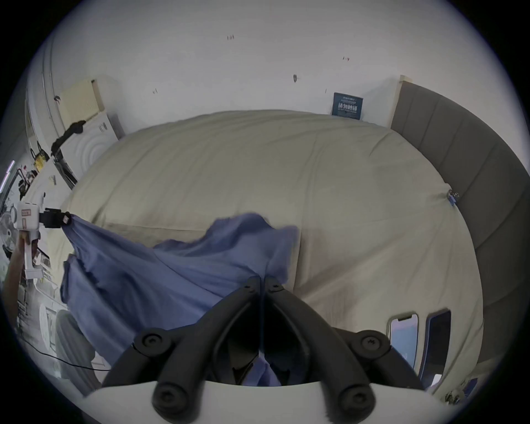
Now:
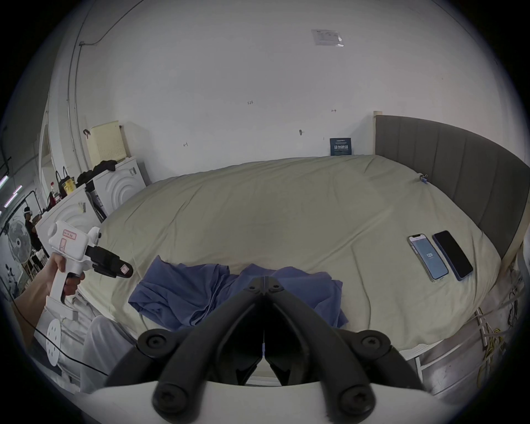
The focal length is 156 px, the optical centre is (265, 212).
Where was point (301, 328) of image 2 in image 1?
on the gripper
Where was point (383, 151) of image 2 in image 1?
[402, 129]
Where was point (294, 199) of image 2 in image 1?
[235, 188]
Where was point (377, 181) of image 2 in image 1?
[386, 178]
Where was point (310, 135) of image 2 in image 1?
[308, 86]
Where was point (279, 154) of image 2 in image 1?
[264, 104]
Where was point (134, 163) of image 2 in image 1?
[104, 118]
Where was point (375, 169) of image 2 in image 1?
[388, 153]
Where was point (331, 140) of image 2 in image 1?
[336, 95]
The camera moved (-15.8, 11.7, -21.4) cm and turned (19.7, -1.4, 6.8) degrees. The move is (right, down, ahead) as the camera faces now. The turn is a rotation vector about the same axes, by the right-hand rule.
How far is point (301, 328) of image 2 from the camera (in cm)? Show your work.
Same point in image 1: it moves with the camera, so can't triangulate
Depth: about 5.5 cm
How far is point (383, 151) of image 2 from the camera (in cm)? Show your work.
Same point in image 1: (402, 129)
Lens distortion: too large to triangulate
Depth: about 81.7 cm
